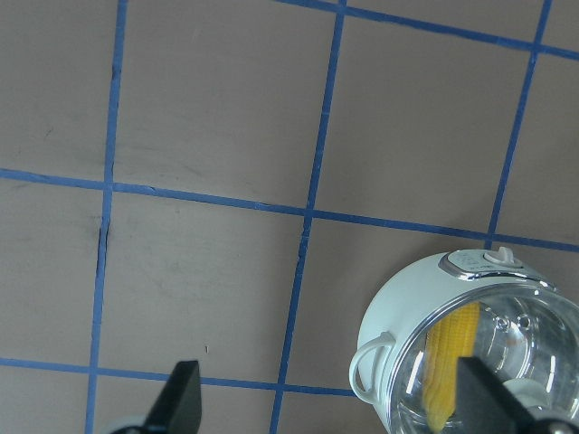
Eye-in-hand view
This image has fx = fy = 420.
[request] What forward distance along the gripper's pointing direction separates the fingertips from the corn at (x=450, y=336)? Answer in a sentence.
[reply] The fingertips would come level with the corn at (x=450, y=336) after a forward move of 29.5 cm.
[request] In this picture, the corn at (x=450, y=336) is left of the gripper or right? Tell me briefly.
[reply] The corn at (x=450, y=336) is positioned to the gripper's right.
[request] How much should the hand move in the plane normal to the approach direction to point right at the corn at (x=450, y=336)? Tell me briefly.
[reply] Shift 16.4 cm to the right and 10.6 cm down.
